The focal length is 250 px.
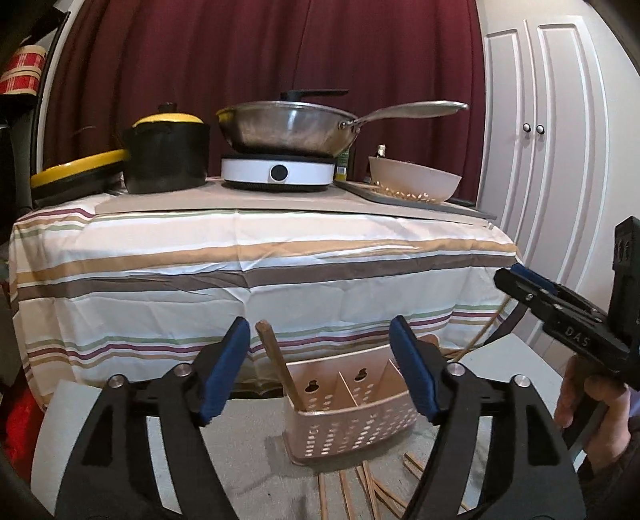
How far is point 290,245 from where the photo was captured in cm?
35.2

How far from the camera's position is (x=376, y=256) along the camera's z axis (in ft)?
1.250

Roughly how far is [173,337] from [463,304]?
1.954 ft

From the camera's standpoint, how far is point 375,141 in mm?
828

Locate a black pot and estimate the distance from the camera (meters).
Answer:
(166, 156), 0.390 meters

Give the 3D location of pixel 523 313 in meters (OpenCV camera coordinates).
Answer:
(0.589, 0.157, 0.521)

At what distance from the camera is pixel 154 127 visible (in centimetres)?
34.2

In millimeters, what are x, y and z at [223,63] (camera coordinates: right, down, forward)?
(-323, -653, 583)

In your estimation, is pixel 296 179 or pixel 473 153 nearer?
pixel 296 179

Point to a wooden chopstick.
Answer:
(280, 368)

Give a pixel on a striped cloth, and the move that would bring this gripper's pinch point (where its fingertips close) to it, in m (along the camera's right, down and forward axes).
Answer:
(256, 272), offset (-0.090, -0.016, 0.210)

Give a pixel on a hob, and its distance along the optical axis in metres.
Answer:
(307,173), 0.438 metres

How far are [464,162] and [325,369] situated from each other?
913 mm

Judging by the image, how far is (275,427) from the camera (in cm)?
27.0

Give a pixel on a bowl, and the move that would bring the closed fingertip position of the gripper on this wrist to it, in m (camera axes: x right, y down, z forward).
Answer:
[412, 180], offset (0.186, -0.193, 0.326)

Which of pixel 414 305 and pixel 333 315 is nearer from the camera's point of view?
pixel 333 315

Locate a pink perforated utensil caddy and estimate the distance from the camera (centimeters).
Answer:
(352, 416), 18.1 centimeters

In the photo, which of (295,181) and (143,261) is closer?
(143,261)

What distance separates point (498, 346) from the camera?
43.9cm

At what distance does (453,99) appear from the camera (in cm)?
71.0

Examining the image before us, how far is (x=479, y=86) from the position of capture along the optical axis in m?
0.650

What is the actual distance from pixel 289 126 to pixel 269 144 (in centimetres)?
5.1

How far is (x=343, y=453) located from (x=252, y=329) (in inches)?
9.16
